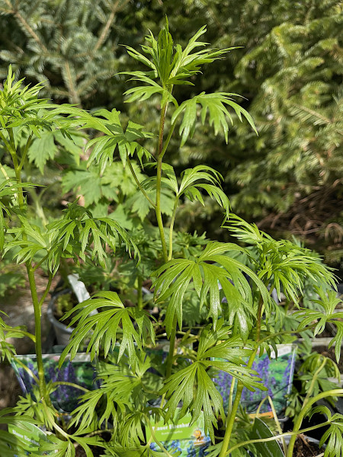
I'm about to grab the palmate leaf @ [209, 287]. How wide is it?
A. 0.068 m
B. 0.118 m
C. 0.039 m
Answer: B
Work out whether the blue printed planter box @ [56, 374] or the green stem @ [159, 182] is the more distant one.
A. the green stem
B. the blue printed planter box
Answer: B
